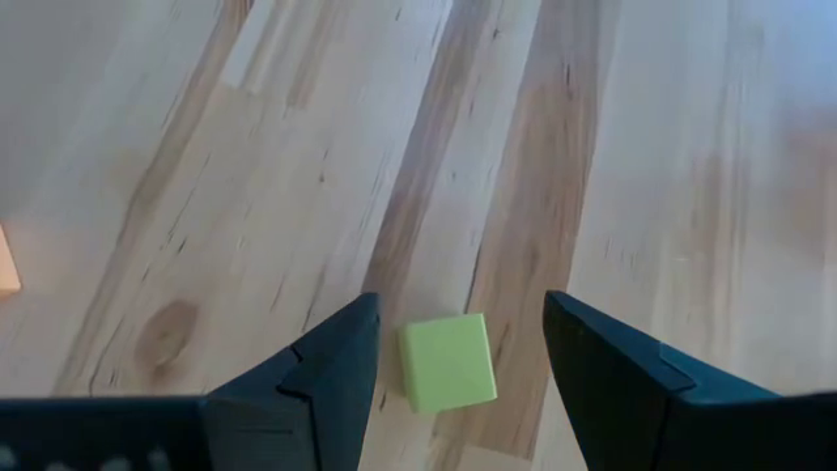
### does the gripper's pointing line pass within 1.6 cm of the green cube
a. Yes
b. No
b

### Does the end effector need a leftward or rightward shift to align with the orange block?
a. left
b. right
a

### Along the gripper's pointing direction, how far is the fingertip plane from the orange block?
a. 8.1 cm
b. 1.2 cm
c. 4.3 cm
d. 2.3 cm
c

